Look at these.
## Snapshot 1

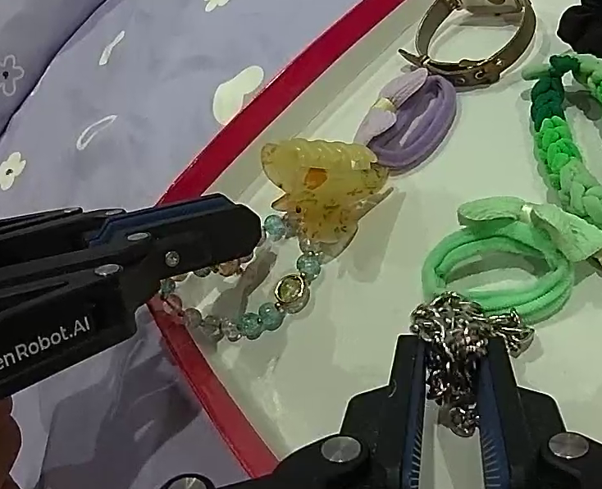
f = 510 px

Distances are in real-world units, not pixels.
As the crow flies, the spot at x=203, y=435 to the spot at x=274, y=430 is 2.4cm.
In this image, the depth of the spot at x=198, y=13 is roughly 37.1cm.
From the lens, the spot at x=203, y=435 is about 16.0cm away.
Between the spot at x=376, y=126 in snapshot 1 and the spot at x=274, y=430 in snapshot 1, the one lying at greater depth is the spot at x=376, y=126 in snapshot 1.
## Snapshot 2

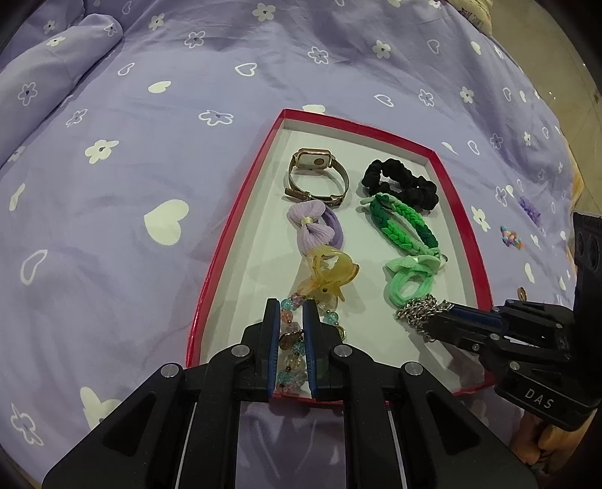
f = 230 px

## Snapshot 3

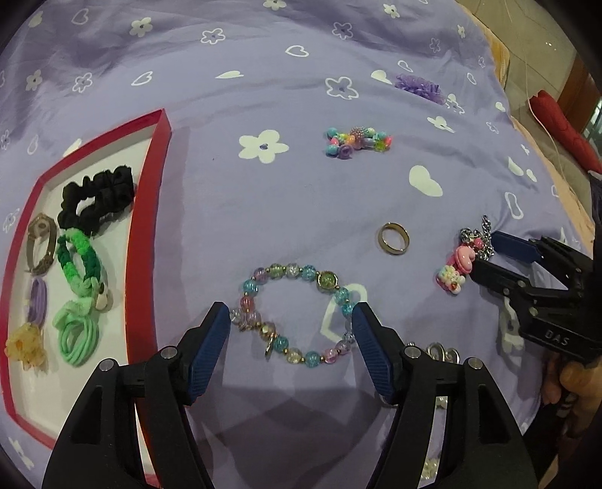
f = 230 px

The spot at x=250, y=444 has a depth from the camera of 8.2cm.
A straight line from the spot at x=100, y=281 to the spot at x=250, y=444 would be 13.4cm long.
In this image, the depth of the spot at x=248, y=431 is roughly 8.5cm.
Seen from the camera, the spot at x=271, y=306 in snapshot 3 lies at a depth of 12.2cm.
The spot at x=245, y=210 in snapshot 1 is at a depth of 18.1cm.
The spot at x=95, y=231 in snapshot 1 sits 17.6cm from the camera.
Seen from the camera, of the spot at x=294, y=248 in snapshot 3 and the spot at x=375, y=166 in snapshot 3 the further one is the spot at x=375, y=166 in snapshot 3.
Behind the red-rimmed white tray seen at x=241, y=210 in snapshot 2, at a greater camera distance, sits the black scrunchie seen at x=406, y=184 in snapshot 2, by 5.0cm.
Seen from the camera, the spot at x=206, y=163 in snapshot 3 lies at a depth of 17.1cm.
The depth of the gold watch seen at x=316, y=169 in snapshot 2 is 22.5cm.
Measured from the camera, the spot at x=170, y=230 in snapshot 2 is 15.4cm away.
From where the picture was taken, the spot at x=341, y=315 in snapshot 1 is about 16.9cm away.
